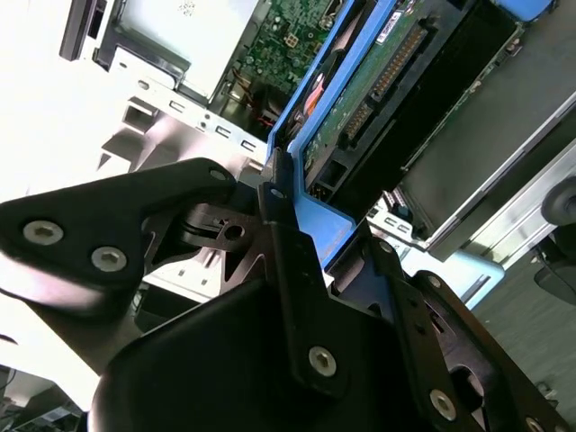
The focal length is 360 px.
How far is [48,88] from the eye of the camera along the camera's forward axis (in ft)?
1.364

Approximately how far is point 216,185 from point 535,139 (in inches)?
11.31

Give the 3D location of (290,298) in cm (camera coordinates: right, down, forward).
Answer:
(0.1, 1.8, 7.5)

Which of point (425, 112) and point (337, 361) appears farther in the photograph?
point (425, 112)

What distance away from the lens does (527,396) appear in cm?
8.6

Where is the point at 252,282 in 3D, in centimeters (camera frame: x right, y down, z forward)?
(-0.8, 1.6, 8.4)

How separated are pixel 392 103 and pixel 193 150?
0.371 meters

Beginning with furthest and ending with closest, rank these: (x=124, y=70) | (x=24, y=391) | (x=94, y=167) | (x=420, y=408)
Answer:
(x=24, y=391) > (x=94, y=167) > (x=124, y=70) > (x=420, y=408)

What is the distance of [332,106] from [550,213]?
0.520 meters

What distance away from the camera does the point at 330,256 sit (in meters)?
0.137

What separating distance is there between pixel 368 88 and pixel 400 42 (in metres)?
0.017

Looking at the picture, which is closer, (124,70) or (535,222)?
(124,70)

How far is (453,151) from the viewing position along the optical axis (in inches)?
15.08

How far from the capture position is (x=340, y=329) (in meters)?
0.076

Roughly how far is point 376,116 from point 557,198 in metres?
0.519

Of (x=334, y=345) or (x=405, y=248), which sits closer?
(x=334, y=345)

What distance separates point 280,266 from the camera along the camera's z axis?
8.2 cm

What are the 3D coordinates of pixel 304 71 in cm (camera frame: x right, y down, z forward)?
(2.0, -15.8, 39.5)

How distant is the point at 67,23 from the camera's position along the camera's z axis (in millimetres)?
229

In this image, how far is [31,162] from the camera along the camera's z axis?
466 millimetres

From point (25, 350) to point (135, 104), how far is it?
1.197 feet

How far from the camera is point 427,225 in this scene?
35.1cm

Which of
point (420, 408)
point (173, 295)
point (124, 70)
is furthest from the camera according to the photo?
point (173, 295)
